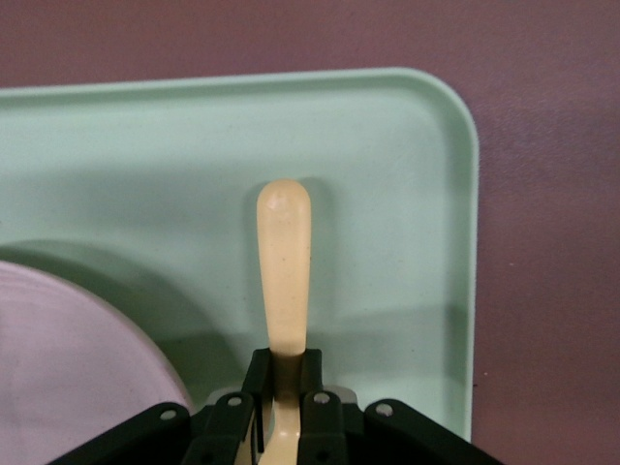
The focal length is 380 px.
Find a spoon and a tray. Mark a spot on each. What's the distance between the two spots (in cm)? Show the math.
Spoon: pixel (283, 205), depth ≈ 13.7 cm
Tray: pixel (132, 183), depth ≈ 16.4 cm
Difference across the image ≈ 7.0 cm
Depth difference = 16.4 − 13.7 = 2.7 cm
Straight-line distance = √(difference across the image² + depth difference²) = √(7.0² + 2.7²) = 7.5 cm
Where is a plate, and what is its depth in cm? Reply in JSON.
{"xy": [82, 370], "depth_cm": 17.6}
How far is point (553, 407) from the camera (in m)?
0.182
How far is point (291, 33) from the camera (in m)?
0.155
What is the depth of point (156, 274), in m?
0.171
